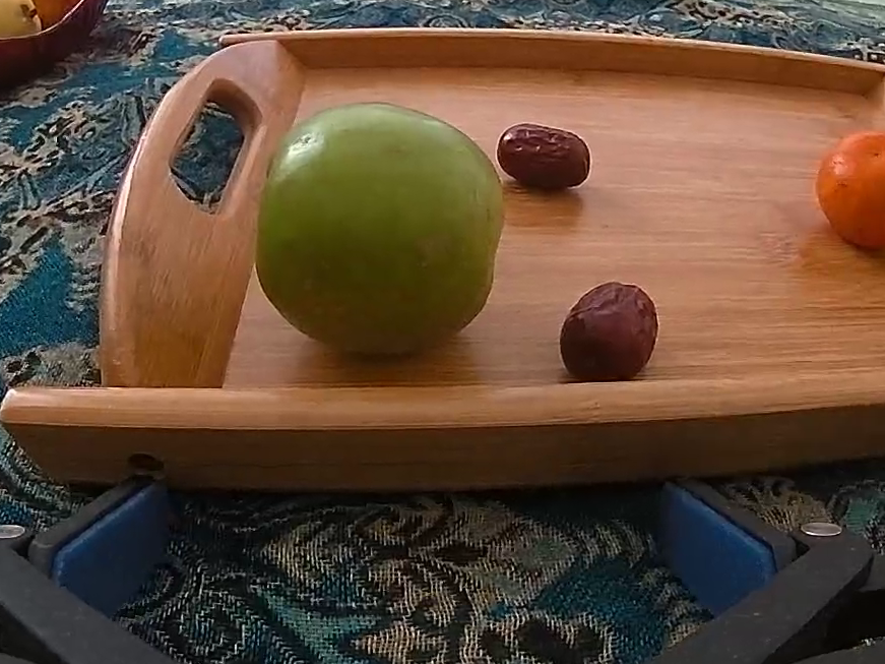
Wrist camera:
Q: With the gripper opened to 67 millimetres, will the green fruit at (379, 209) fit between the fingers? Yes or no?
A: Yes.
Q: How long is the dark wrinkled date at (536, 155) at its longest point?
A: In real life, the dark wrinkled date at (536, 155) is about 31 millimetres long.
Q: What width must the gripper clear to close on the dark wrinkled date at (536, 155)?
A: The span of the dark wrinkled date at (536, 155) from edge to edge is 21 millimetres.
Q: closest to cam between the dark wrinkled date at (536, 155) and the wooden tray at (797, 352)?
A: Between the dark wrinkled date at (536, 155) and the wooden tray at (797, 352), the one that comes first in depth is the wooden tray.
